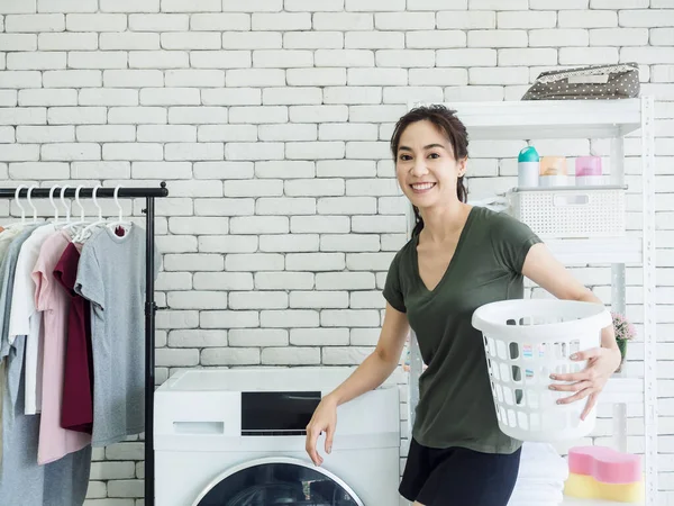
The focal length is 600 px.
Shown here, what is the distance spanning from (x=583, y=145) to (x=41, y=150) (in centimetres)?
226

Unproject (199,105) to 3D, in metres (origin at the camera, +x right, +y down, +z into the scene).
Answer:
(-0.58, -0.62, 2.51)

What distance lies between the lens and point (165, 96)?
251 centimetres

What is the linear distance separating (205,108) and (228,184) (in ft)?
1.09

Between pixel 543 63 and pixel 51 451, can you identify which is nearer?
pixel 51 451

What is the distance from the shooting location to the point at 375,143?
2.50 meters

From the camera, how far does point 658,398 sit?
2.48 m

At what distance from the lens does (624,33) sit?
2479 mm

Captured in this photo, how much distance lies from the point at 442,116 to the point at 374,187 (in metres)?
0.91

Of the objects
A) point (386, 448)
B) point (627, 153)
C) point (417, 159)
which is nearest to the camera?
point (417, 159)

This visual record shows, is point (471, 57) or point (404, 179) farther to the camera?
point (471, 57)

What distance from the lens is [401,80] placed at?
249 cm

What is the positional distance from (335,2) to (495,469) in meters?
1.90

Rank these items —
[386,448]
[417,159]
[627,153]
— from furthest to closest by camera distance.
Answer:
1. [627,153]
2. [386,448]
3. [417,159]

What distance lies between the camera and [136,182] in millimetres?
2523

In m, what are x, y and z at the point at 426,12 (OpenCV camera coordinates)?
(0.37, -0.99, 2.48)

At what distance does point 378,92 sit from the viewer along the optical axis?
8.17 ft

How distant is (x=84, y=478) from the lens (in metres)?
2.10

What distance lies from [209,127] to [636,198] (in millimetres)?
1801

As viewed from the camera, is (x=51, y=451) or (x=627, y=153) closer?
(x=51, y=451)

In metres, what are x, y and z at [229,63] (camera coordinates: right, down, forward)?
(-0.45, -0.79, 2.50)

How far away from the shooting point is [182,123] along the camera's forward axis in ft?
8.23

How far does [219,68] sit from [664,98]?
6.04ft
